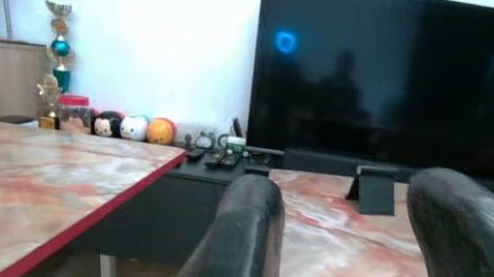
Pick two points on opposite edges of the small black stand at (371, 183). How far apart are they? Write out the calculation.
True span: about 8.4 cm
Edge pixels: (369, 214), (373, 165)
Span in the image = sqrt((373 - 369)^2 + (214 - 165)^2) = 49 px
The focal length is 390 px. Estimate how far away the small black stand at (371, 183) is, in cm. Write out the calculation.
Depth = focal length * true span / span in the image = 390 * 8.4 / 49 = 66.9 cm
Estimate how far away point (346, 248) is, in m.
0.526
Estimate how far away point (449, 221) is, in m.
0.077
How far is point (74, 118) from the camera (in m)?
1.452
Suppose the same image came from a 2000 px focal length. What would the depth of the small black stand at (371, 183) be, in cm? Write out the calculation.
Depth = focal length * true span / span in the image = 2000 * 8.4 / 49 = 342.9 cm
